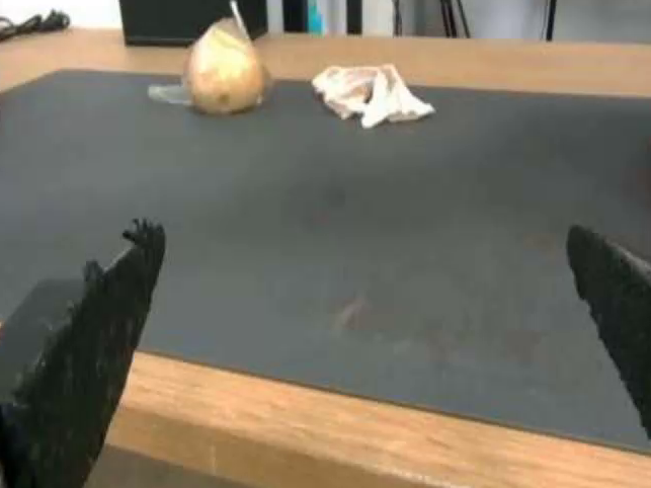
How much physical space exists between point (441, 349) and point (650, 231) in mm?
168

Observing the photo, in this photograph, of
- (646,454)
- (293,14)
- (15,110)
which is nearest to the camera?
(646,454)

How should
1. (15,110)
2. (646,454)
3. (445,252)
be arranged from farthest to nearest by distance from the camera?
(15,110) → (445,252) → (646,454)

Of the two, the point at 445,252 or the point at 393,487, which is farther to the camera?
the point at 445,252

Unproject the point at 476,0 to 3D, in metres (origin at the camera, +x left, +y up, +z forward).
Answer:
(-0.789, 0.956, 2.555)

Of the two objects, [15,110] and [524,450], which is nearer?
[524,450]

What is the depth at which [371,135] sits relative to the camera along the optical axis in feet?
1.447

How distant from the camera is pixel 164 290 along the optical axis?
10.92 inches

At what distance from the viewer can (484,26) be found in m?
2.587

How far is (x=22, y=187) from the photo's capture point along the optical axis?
1.222 ft

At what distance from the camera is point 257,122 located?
46.8cm

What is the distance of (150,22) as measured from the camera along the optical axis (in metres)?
0.797

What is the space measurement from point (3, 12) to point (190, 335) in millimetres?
1129

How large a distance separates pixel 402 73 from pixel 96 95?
1.179 ft

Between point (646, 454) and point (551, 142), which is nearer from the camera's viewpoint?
point (646, 454)

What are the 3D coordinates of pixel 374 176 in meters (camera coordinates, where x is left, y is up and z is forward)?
(-0.038, 0.039, 0.381)

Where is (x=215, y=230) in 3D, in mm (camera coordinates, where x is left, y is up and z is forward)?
(73, 7, 325)

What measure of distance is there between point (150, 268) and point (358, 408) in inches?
4.56

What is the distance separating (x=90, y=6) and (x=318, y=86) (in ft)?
2.369

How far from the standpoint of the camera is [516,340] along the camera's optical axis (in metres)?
0.234

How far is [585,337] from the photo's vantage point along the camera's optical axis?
23.2 centimetres

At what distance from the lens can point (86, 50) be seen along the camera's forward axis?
0.805 m

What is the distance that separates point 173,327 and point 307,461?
0.097 metres
